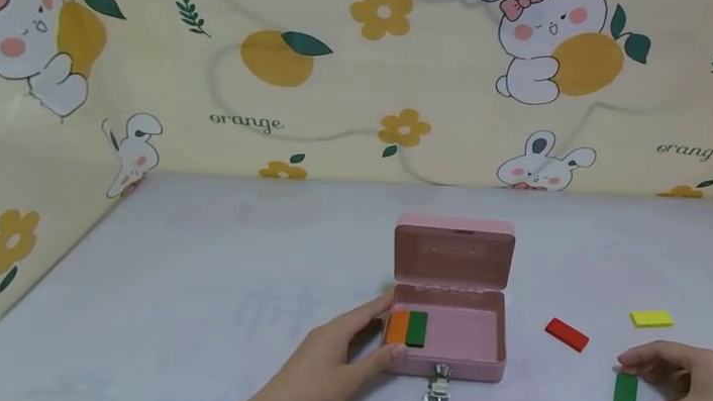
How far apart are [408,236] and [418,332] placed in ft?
0.365

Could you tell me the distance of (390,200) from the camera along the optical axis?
73.6 cm

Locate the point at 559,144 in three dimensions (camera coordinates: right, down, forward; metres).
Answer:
(0.285, -0.085, 0.641)

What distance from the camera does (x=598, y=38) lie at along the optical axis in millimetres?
501

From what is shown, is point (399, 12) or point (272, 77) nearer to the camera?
point (399, 12)

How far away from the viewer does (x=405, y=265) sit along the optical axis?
0.560m

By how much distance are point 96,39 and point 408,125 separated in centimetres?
38.4

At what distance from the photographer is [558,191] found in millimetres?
719

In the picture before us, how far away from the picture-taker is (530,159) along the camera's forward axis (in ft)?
2.220

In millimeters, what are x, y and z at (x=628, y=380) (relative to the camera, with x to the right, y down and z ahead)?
(267, 200, 461)

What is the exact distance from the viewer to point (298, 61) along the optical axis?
1.953ft

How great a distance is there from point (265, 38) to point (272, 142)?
0.191 metres

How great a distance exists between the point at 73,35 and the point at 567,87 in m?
0.586

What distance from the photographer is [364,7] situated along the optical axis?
52.7 cm

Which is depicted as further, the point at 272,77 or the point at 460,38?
the point at 272,77

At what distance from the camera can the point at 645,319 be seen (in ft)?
1.682

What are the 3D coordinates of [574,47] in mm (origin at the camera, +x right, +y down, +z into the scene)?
(254, -198, 516)

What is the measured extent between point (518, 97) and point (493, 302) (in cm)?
28.2

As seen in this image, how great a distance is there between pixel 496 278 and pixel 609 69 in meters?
0.310

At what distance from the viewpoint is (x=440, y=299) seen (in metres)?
0.544
